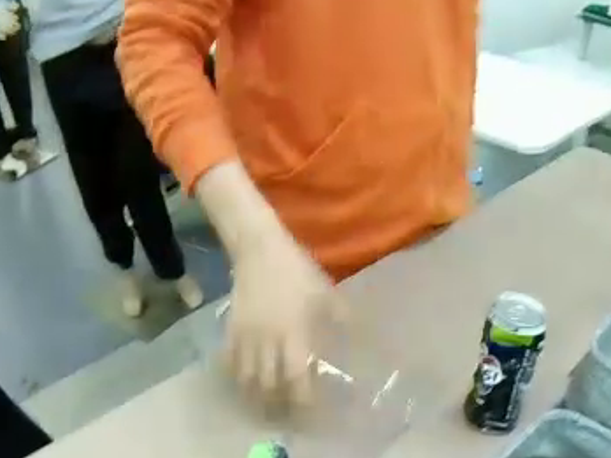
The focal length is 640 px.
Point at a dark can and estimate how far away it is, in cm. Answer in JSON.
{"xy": [515, 327], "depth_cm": 54.2}
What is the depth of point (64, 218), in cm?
262.6
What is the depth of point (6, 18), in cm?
137.7
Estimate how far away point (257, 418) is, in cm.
60.9
